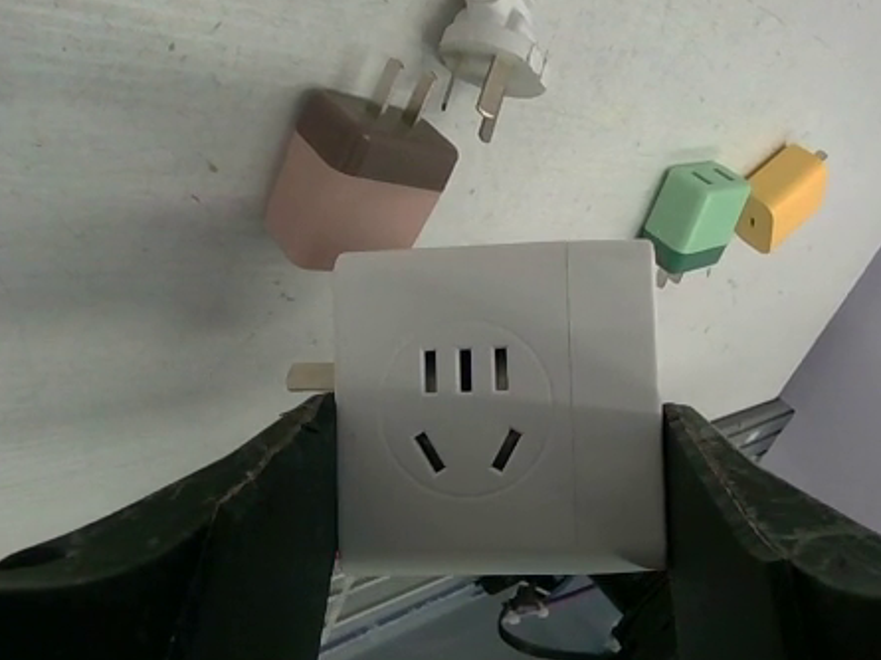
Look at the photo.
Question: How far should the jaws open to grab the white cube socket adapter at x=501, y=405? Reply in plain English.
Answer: Around 0.057 metres across.

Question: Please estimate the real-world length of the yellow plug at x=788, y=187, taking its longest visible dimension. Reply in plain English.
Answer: About 0.061 metres.

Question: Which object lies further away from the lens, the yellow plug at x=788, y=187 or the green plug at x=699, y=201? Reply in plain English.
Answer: Farther: the yellow plug

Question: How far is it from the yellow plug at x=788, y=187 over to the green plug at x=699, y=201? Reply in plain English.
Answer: Estimated: 0.082 metres.

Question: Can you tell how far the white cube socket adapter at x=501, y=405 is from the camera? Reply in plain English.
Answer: About 0.136 metres.

